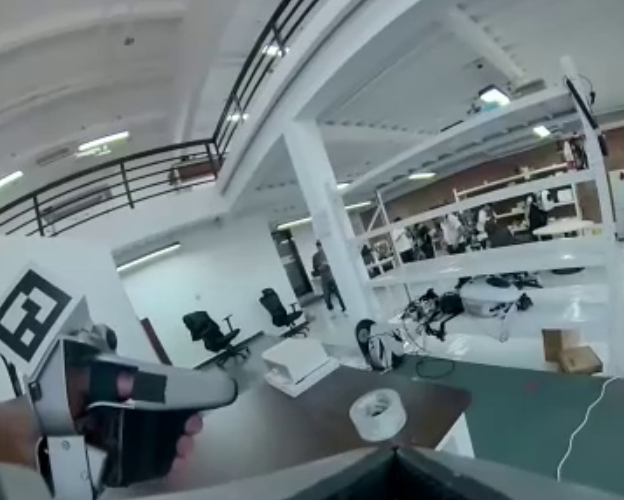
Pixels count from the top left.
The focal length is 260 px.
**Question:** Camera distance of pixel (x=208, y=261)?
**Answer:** 546.0 cm

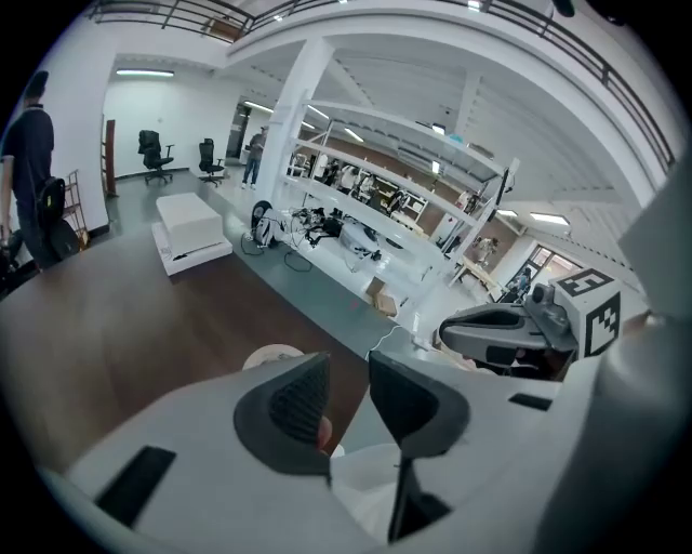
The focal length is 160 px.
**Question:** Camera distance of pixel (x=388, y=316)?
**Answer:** 169.0 cm

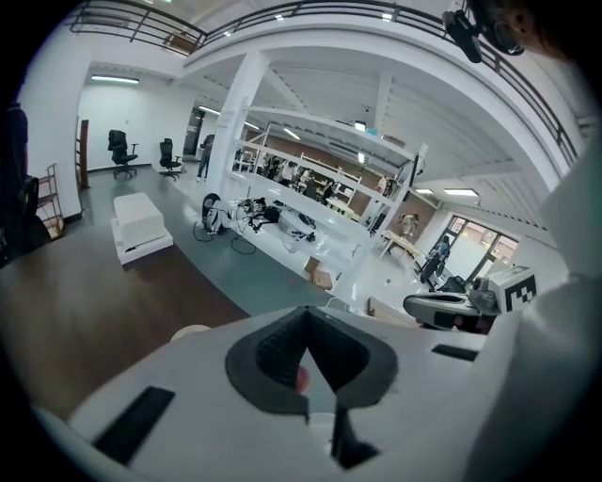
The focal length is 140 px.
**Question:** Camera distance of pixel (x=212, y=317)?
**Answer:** 27.9 cm

